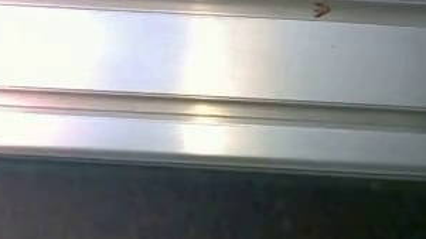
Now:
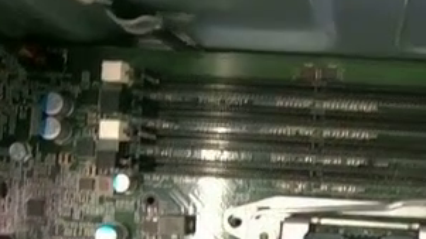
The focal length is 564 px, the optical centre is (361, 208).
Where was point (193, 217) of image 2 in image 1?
out of view
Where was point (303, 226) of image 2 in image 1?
out of view
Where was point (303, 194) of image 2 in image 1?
out of view
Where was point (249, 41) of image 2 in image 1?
hidden
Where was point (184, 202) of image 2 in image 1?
out of view
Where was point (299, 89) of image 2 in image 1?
out of view
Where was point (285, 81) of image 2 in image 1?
out of view
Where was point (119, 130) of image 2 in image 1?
out of view
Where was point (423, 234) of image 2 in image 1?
out of view
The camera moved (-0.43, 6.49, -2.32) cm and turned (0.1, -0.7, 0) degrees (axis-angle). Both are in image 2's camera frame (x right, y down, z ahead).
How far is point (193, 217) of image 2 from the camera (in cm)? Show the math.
Same point in image 1: out of view, so can't triangulate
Estimated depth ≈ 20.7 cm
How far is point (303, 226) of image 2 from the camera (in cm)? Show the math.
Same point in image 1: out of view, so can't triangulate
Estimated depth ≈ 20.1 cm
